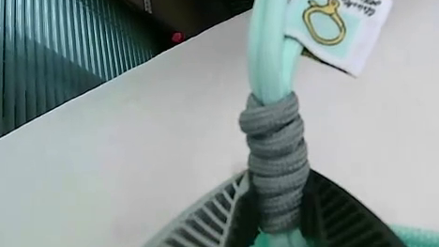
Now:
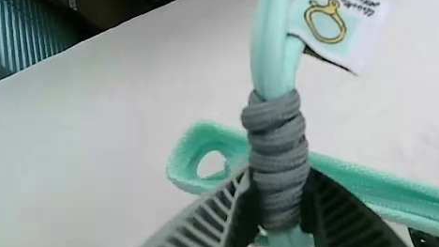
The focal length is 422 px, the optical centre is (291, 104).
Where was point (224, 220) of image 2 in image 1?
on the gripper
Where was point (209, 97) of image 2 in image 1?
hidden
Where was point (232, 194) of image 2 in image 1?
on the gripper
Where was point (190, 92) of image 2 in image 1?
hidden
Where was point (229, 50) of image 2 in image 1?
hidden
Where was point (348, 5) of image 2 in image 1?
moved
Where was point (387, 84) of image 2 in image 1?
out of view
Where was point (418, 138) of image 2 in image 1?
out of view
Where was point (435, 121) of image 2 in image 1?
out of view
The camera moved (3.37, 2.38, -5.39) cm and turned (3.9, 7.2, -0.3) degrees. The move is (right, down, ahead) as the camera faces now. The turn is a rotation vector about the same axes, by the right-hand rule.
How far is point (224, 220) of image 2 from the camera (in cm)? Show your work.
In image 1: it moves with the camera, so can't triangulate
Depth ≈ 10.5 cm
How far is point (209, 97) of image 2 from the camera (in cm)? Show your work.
In image 1: hidden, so can't triangulate
Depth ≈ 43.4 cm
